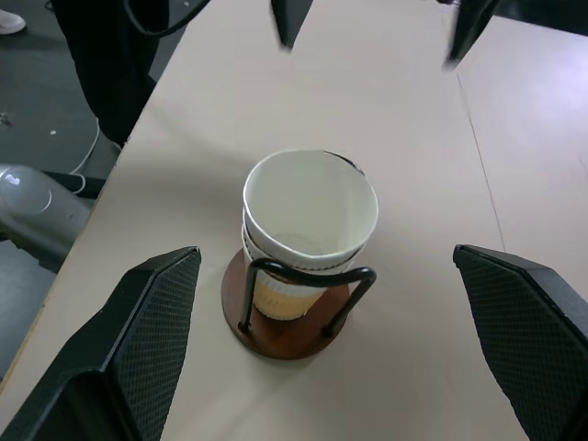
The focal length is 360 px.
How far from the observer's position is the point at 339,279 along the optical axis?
180 millimetres

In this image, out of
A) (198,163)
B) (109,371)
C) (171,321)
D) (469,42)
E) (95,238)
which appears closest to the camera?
(109,371)

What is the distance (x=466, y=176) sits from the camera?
425 millimetres

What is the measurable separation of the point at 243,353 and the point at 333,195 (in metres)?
0.14

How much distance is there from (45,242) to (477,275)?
51.7cm

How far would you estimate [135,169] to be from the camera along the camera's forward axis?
343mm

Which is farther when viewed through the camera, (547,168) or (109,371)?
(547,168)

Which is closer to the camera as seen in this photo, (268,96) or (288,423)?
(288,423)

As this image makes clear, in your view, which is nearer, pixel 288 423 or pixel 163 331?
pixel 163 331

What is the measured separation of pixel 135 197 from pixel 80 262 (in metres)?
0.07

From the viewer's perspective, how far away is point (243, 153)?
37.7 centimetres

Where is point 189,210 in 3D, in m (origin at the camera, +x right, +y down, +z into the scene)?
(-0.092, -0.010, 0.328)

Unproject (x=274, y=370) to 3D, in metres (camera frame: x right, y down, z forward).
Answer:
(-0.013, 0.109, 0.268)

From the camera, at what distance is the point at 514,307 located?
0.08 m

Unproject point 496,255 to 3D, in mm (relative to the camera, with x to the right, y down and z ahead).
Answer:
(49, 8, 87)

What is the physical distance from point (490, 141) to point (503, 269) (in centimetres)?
45.7

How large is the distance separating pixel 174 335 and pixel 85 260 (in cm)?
24.6

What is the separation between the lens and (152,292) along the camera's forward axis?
71 millimetres

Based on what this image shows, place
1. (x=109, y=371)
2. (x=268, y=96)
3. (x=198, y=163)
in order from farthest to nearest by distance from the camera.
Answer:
(x=268, y=96), (x=198, y=163), (x=109, y=371)

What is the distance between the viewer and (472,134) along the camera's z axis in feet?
1.54

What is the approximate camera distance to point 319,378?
27.1 cm

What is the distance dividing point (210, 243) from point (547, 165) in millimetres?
432

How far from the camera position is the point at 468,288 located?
3.83 inches
